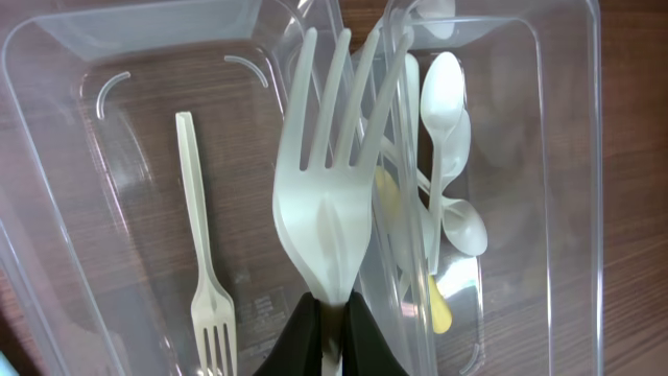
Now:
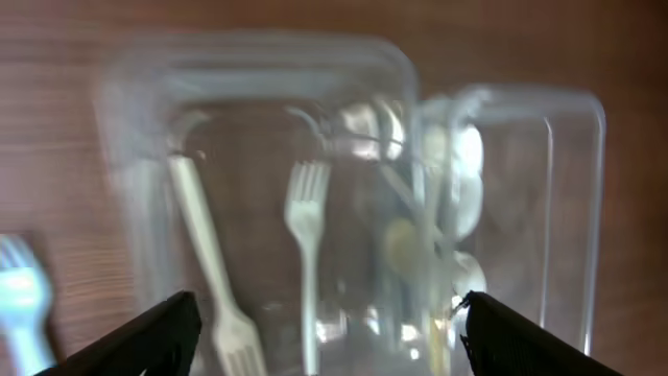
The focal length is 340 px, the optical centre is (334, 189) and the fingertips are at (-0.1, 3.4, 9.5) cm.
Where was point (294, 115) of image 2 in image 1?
[233, 63]
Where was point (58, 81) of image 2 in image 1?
out of view
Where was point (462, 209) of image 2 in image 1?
[447, 149]
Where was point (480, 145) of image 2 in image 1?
[461, 73]
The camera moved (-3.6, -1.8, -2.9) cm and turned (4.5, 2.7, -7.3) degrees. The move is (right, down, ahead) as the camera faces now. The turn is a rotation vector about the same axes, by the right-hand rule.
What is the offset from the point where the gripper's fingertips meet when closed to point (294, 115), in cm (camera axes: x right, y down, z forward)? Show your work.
Match in image 1: (233, 63)
Lens distortion: small
With the camera's turn undone = (233, 63) rotated by (-4.5, -2.7, 7.3) degrees = (233, 78)
Shift in x = 233 - 294 = -61 px
Pixels from centre = 233 - 334 = -101 px
Depth = (focal length * move right - pixels from centre * move ahead) / shift = (340 * (-3.6) - (-101) * (-2.9)) / (-61) = (-1224 - 292.9) / (-61) = -1516.9 / (-61) = 24.9 cm
Right of the camera = (x - centre x) * depth / focal length = (294 - 334) * 24.9 / 340 = -2.9 cm
Down from the camera = (y - centre y) * depth / focal length = (115 - 189) * 24.9 / 340 = -5.4 cm
Offset = (right, down, depth) - fingertips = (-2.9, -5.4, 24.9) - (-0.1, 3.4, 9.5) = (-2.8, -8.8, 15.4) cm
If I closed now, would that point be between the fingertips? no
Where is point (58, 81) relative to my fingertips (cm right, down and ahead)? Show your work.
Match in image 1: out of view, so can't triangulate
Depth ≈ 18.9 cm
Right of the camera ≈ -15.6 cm
Down from the camera ≈ -6.0 cm
Offset = (right, down, depth) - fingertips = (-15.6, -6.0, 18.9) - (-0.1, 3.4, 9.5) = (-15.5, -9.4, 9.4) cm
If I closed now, would that point be between the fingertips? no
